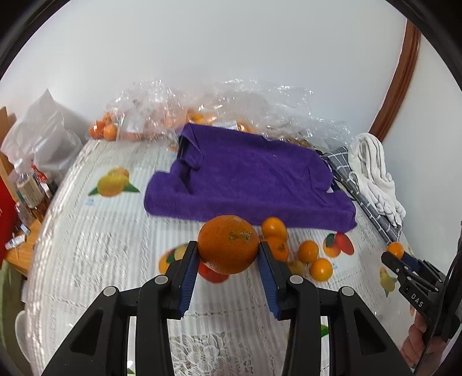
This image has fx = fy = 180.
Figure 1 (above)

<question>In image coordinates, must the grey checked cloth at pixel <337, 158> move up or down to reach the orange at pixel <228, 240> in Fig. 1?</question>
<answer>Down.</answer>
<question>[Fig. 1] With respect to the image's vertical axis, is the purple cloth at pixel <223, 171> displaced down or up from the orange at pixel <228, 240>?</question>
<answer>Up.</answer>
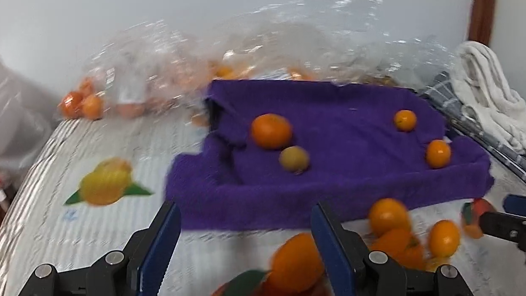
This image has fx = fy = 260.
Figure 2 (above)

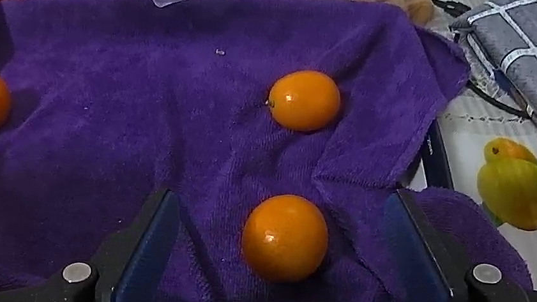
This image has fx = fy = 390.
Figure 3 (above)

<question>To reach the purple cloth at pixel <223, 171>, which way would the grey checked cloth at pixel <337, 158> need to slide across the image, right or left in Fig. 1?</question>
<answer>Left.</answer>
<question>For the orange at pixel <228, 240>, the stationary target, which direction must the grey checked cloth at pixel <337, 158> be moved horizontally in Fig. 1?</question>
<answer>Left.</answer>
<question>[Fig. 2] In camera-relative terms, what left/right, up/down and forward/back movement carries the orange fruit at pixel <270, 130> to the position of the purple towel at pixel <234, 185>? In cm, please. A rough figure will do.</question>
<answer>3 centimeters left, 4 centimeters down, 6 centimeters back.</answer>
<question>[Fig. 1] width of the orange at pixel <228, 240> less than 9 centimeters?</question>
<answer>Yes.</answer>
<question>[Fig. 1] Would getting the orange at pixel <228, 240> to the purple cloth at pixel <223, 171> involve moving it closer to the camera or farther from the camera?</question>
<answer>Farther.</answer>
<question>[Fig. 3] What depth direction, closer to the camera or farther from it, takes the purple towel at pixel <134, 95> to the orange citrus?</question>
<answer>Closer.</answer>
